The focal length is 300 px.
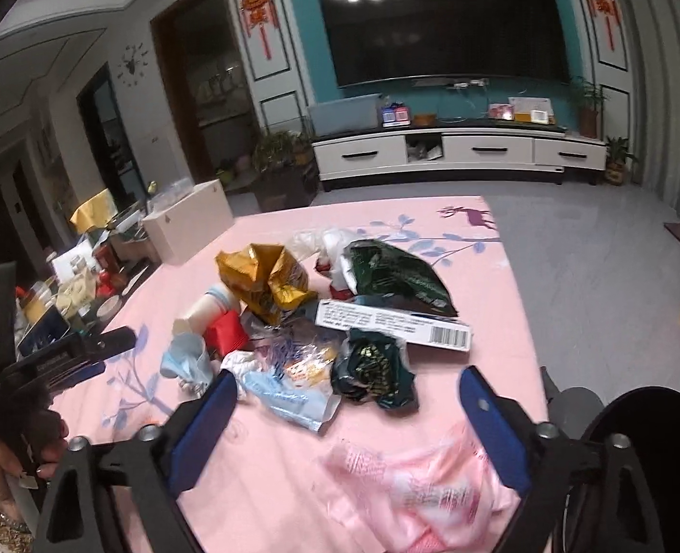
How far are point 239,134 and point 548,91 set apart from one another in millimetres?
2963

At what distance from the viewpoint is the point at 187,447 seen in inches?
2.56

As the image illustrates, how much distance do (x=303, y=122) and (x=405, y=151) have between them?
0.860 meters

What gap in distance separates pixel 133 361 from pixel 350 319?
0.325m

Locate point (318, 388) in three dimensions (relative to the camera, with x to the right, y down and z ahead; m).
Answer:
(-0.019, 0.094, 0.235)

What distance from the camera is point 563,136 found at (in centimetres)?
132.1

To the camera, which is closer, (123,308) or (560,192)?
(123,308)

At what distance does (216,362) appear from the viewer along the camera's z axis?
0.295 meters

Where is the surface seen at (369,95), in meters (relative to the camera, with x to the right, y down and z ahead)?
(0.175, -1.160, 1.626)

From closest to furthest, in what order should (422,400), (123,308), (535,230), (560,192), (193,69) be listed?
(422,400), (123,308), (535,230), (560,192), (193,69)

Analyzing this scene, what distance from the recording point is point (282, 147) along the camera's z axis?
197.4 centimetres

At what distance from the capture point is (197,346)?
269 mm

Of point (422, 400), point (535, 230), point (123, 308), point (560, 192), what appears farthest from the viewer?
point (560, 192)

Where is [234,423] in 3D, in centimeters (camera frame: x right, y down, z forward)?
(-10.0, 13.5, 23.8)

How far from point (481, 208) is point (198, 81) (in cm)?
321.2

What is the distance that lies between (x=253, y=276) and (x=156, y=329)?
25.8 centimetres

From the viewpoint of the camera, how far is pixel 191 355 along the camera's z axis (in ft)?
0.860

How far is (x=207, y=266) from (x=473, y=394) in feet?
1.701

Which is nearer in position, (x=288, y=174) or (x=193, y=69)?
(x=288, y=174)

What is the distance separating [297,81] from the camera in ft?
6.040

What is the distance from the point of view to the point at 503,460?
0.065m

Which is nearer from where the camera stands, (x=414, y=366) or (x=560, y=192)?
(x=414, y=366)

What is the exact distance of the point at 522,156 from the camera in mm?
1486
